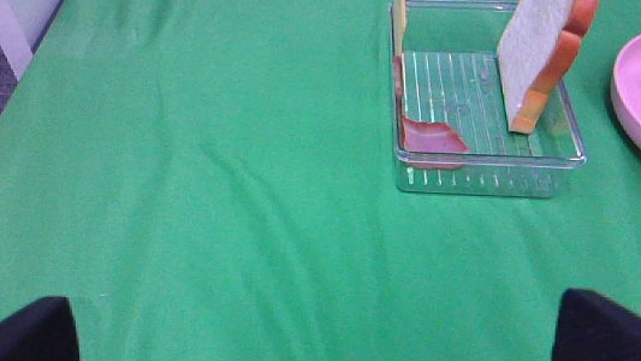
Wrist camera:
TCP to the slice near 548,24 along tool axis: 35.6 cm
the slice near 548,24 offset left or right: 18.0 cm to the right
